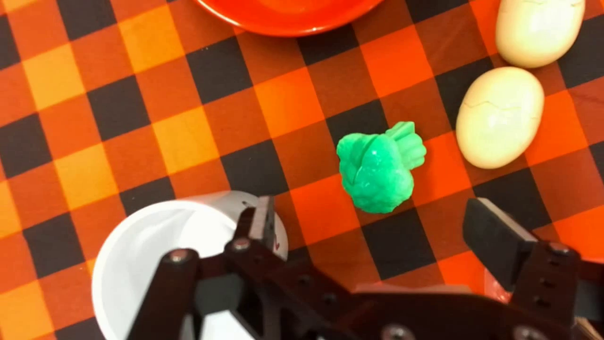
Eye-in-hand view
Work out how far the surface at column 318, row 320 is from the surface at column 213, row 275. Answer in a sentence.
I'd say 4.3 cm.
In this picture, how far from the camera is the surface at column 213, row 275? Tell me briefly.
Around 10.9 cm.
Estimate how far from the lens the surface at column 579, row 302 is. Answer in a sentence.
Its depth is about 11.4 cm.
